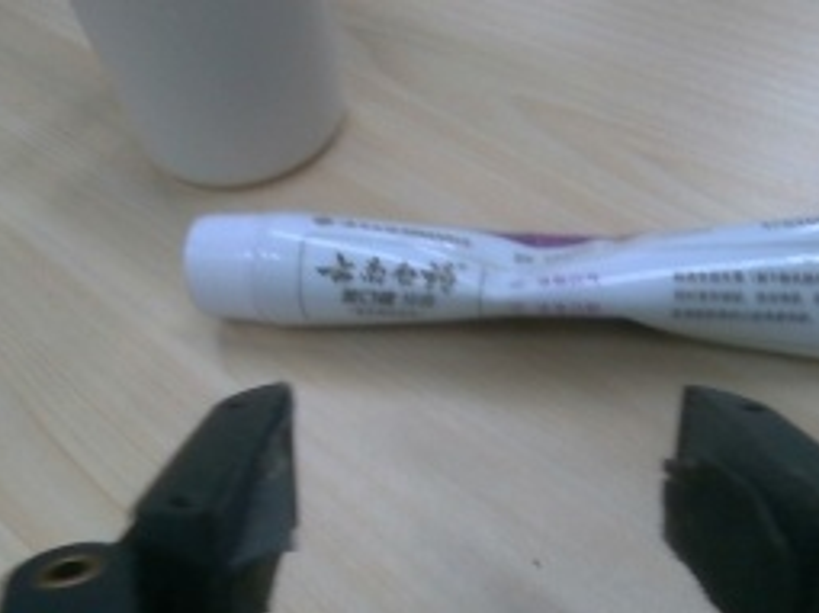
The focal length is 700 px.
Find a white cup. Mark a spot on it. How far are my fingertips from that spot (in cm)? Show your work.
Where the fingertips would meet: at (474, 425), depth: about 11.2 cm
White cup: at (220, 65), depth: about 19.3 cm
Ahead = object depth - fingertip depth = 19.3 - 11.2 = 8.1 cm
Right of the fingertips: about -6.4 cm
Down from the fingertips: about -9.5 cm
Total distance = sqrt(ahead^2 + right^2 + down^2) = sqrt(8.1^2 + (-6.4)^2 + (-9.5)^2) = 14.0 cm
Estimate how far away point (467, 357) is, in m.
0.18
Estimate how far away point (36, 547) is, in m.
0.16
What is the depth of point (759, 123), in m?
0.22
